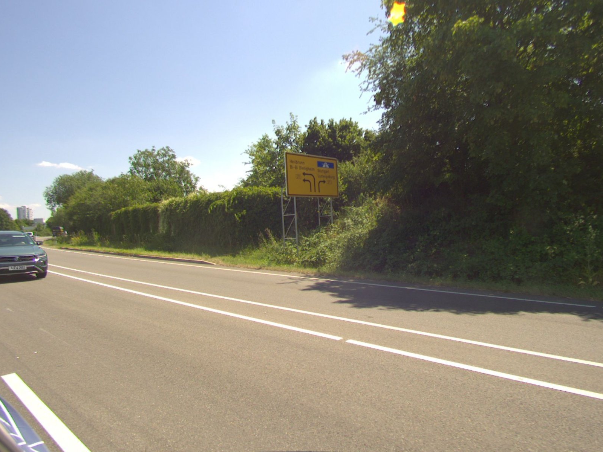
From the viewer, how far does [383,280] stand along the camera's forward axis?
1040 centimetres

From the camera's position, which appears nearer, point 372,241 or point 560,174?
point 560,174

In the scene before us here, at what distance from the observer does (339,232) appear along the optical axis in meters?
16.6

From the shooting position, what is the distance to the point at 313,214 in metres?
18.0

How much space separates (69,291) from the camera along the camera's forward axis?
32.0ft

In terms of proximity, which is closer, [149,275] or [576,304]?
[576,304]

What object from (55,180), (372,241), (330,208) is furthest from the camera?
(55,180)

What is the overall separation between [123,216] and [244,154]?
37.2 feet

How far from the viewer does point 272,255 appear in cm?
1619

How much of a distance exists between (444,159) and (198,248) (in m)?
13.0

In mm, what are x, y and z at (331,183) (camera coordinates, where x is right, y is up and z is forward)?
(1349, 1880, 17007)

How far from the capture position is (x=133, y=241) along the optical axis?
28676 mm

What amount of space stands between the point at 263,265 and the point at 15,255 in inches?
337

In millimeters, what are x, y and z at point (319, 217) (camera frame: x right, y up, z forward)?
(810, 359, 17432)

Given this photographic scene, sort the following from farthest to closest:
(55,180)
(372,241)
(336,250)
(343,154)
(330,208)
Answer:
(55,180) > (343,154) > (330,208) > (336,250) > (372,241)

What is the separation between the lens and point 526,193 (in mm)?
10886

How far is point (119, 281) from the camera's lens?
11602mm

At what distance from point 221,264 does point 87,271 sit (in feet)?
17.0

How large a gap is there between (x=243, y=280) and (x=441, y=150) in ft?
26.6

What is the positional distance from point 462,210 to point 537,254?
4.11 m

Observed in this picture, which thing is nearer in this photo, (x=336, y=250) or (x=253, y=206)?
(x=336, y=250)

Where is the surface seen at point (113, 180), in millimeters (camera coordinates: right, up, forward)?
(-22865, 5366, 45810)

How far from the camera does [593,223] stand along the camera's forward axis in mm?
10547
